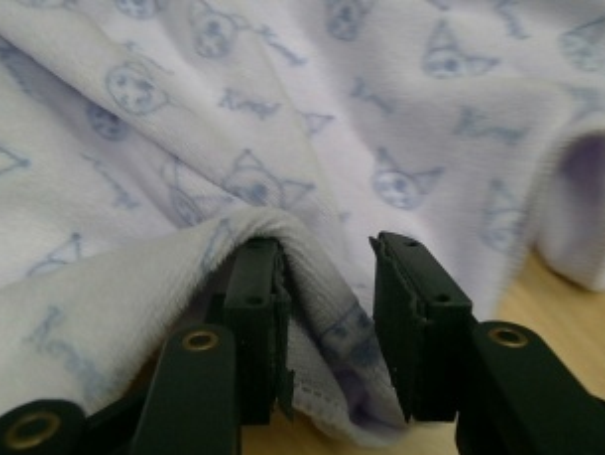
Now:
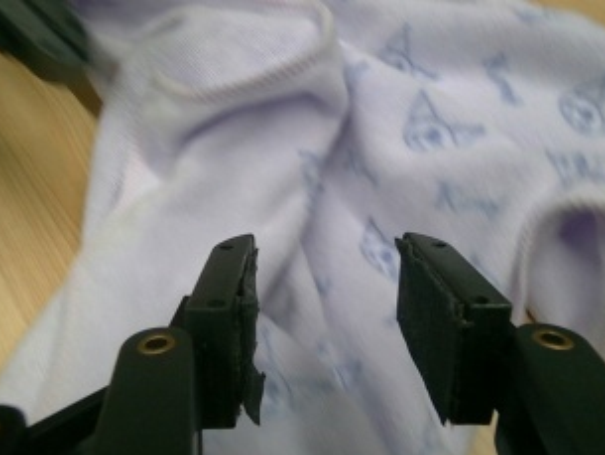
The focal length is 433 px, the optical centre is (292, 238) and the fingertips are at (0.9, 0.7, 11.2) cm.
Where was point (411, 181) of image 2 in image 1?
[432, 107]
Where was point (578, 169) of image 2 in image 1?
[588, 102]
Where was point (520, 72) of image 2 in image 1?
[527, 8]
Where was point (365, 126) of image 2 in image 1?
[384, 51]
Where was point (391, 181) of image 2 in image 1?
[411, 107]
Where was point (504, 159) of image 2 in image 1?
[527, 89]
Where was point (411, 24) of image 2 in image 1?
out of view
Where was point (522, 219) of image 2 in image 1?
[542, 146]
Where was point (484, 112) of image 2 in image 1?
[495, 45]
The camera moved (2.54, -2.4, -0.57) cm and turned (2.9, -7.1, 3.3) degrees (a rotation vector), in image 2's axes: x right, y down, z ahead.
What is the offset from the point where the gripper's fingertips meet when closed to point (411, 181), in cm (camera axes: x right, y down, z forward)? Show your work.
Match in image 1: (432, 107)
Lens distortion: small
Corrected for the turn = (432, 107) rotated by (-2.9, 7.1, -3.3) degrees = (484, 115)
Disparity in x = 484 - 411 = 73 px
Pixels from centre = 484 - 292 = 192 px
Depth = (focal length · move right - pixels from centre · move ahead) / disparity = (433 · 2.54 - 192 · (-0.57)) / 73 = (1099.82 - (-109.44)) / 73 = 1209.26 / 73 = 16.6 cm
Right of the camera = (x - centre x) · depth / focal length = (411 - 292) · 16.6 / 433 = 4.6 cm
Down from the camera = (y - centre y) · depth / focal length = (181 - 238) · 16.6 / 433 = -2.2 cm
From the fingertips = (right, down, depth) - fingertips = (4.6, -2.2, 16.6) - (0.9, 0.7, 11.2) = (3.7, -2.9, 5.4) cm
Between the fingers? no
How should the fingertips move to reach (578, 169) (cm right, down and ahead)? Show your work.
Match in image 1: (588, 102)
Lens distortion: small
Corrected for the turn = (588, 102) rotated by (-2.9, 7.1, -3.3) degrees = (660, 94)
Disparity in x = 660 - 578 = 82 px
Pixels from centre = 660 - 292 = 368 px
Depth = (focal length · move right - pixels from centre · move ahead) / disparity = (433 · 2.54 - 368 · (-0.57)) / 82 = (1099.82 - (-209.76)) / 82 = 1309.58 / 82 = 16.0 cm
Right of the camera = (x - centre x) · depth / focal length = (578 - 292) · 16.0 / 433 = 10.6 cm
Down from the camera = (y - centre y) · depth / focal length = (169 - 238) · 16.0 / 433 = -2.5 cm
From the fingertips = (right, down, depth) - fingertips = (10.6, -2.5, 16.0) - (0.9, 0.7, 11.2) = (9.7, -3.2, 4.8) cm
Between the fingers? no
